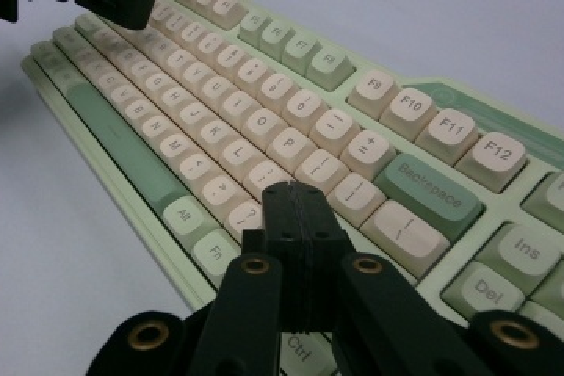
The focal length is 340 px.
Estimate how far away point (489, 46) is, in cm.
20.4
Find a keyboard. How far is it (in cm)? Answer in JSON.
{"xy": [215, 105], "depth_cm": 18.0}
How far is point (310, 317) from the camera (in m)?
0.075
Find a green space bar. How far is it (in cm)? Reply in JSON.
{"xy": [159, 187], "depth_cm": 15.8}
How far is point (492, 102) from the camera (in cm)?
14.7
